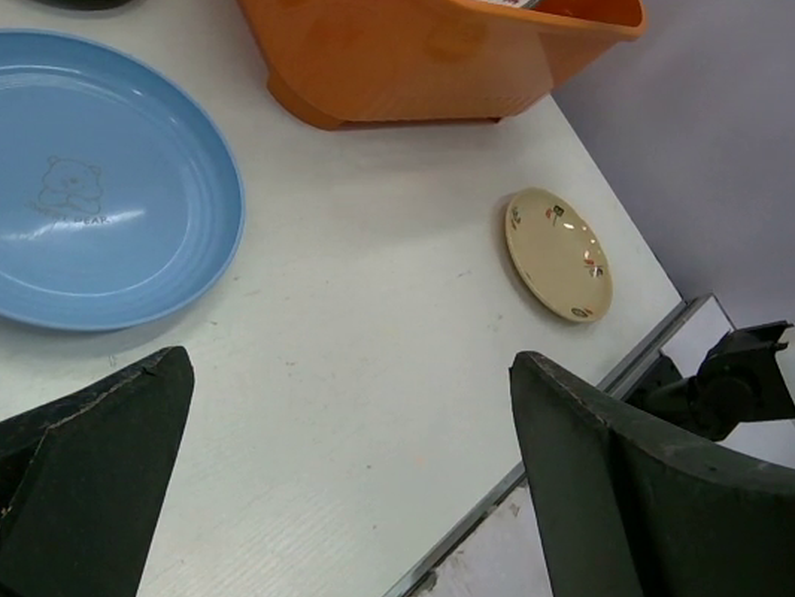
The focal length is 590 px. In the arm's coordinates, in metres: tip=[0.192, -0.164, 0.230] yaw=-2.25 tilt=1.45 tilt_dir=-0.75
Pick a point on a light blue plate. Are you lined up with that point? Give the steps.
Light blue plate: pixel (73, 194)
Spot straight below the gripper: (133, 505)
Gap right in the image ≈ -0.074 m
Gap up in the image ≈ 0.169 m
Image right, in the arm's axes = (cos(yaw), sin(yaw)) = (cos(-2.25), sin(-2.25)) = (-0.628, -0.778)
Image up, in the arm's axes = (-sin(yaw), cos(yaw)) = (0.778, -0.628)
Move = gap right × image right + gap up × image up = -0.074 × (-0.628, -0.778) + 0.169 × (0.778, -0.628) = (0.178, -0.049) m
Target = tip + move = (0.192, -0.164) + (0.178, -0.049) = (0.370, -0.213) m
Length of the move = √(0.178² + (-0.049)²) = 0.185 m
Lined up (within 0.02 m)? 0.185 ≥ 0.02, so no
